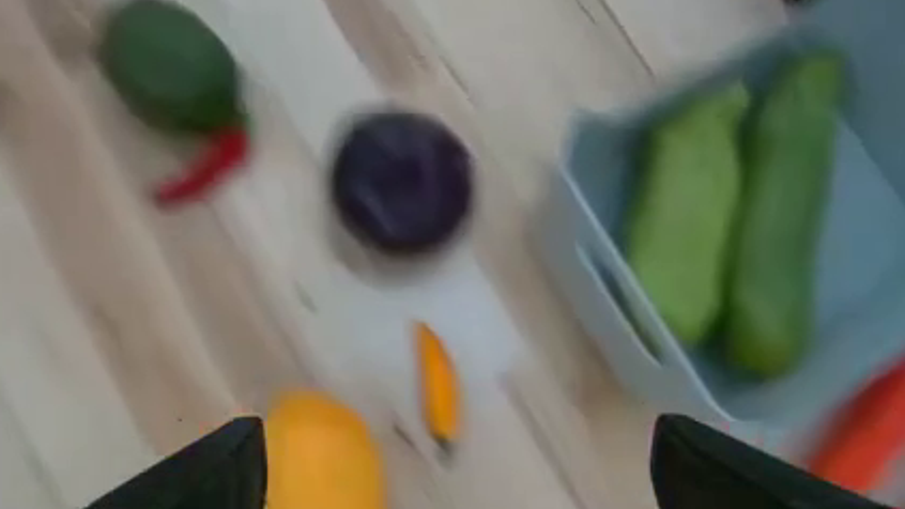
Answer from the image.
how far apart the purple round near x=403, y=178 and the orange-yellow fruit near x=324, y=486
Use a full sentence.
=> The real-world distance between the purple round near x=403, y=178 and the orange-yellow fruit near x=324, y=486 is approximately 126 millimeters.
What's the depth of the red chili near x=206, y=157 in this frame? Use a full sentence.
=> Relative to the camera, the red chili near x=206, y=157 sits at a depth of 331 millimeters.
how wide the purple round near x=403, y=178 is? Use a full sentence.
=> For the purple round near x=403, y=178, the width is 59 millimeters.
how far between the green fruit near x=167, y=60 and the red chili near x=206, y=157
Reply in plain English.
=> Straight-line distance, the green fruit near x=167, y=60 to the red chili near x=206, y=157: 48 millimeters.
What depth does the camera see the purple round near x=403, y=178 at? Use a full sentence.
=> Relative to the camera, the purple round near x=403, y=178 sits at a depth of 282 millimeters.
